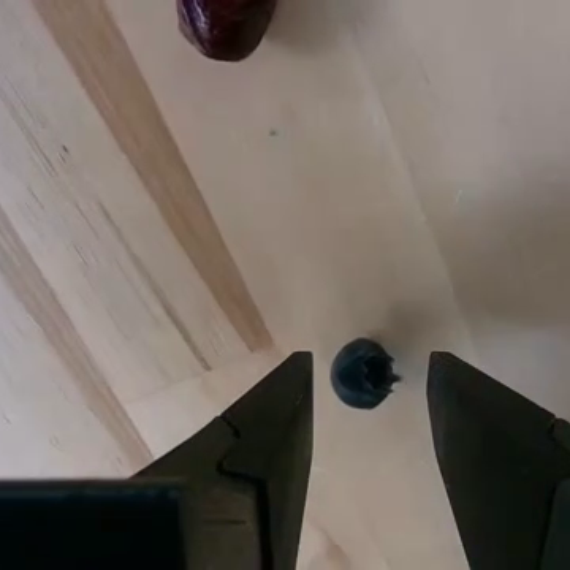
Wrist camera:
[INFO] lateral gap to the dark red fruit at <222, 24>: 3.0 cm to the left
